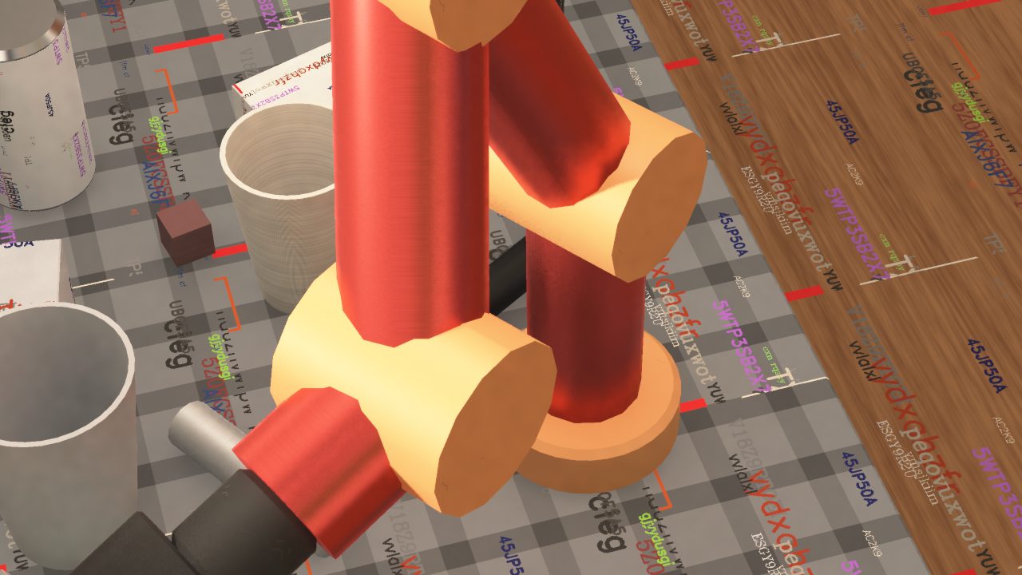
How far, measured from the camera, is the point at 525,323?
122.4 centimetres

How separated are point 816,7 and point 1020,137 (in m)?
0.281

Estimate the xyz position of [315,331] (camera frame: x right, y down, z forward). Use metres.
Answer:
(-0.075, 0.017, 0.848)

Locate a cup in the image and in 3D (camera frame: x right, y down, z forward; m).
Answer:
(56, 399), at (-0.230, 0.057, 1.119)

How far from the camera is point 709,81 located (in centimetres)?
231.9

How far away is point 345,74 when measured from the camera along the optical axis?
817 mm

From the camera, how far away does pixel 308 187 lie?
123.5cm

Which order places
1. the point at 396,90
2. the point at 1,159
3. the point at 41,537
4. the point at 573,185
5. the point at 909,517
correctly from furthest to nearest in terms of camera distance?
1. the point at 909,517
2. the point at 1,159
3. the point at 41,537
4. the point at 573,185
5. the point at 396,90

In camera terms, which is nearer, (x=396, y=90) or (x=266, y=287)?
(x=396, y=90)

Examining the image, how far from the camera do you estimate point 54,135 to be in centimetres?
125.0

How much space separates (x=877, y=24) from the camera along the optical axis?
7.804 feet

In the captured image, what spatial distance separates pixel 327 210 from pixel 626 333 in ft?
0.595

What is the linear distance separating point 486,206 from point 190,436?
35.2 cm

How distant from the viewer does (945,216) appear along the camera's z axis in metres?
2.178

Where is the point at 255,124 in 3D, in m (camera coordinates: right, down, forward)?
(-0.138, -0.088, 1.198)

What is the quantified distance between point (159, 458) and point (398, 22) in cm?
43.1

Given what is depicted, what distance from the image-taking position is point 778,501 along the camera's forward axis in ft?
3.729

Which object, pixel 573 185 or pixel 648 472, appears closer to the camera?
pixel 573 185
